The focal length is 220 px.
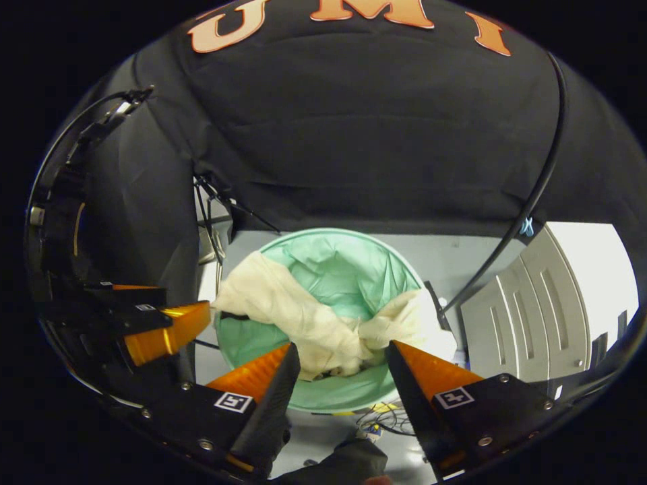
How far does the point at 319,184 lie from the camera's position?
0.886 meters

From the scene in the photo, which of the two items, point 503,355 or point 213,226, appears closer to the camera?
point 503,355

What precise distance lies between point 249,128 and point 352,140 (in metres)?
0.379

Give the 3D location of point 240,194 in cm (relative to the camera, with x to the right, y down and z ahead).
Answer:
(-37.9, -24.8, 90.6)

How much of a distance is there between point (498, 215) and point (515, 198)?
0.163 meters

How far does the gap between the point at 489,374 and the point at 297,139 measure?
1139mm

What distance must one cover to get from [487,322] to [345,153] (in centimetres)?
85.5

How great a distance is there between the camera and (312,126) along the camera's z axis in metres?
0.653

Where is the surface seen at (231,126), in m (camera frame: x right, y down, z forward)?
(-0.345, -0.483, 0.632)

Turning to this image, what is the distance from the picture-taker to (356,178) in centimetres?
85.0

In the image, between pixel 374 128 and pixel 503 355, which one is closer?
pixel 503 355

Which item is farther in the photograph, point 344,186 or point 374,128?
point 344,186

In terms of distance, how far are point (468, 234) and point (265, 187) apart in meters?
1.130

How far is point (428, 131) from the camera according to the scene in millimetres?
615

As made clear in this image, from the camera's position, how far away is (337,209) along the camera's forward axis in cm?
101.9

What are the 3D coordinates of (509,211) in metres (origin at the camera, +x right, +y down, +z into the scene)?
(1.031, -0.210, 0.857)

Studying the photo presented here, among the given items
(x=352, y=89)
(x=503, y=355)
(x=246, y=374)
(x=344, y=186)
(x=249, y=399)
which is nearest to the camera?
(x=249, y=399)

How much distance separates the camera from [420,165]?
0.756 m

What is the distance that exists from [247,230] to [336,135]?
0.705 meters

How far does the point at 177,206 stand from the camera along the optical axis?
77.7 centimetres

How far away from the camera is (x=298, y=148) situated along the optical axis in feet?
2.404

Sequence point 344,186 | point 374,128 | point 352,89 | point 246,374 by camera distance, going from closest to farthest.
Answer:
point 246,374
point 352,89
point 374,128
point 344,186

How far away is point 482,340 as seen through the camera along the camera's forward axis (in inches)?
20.10
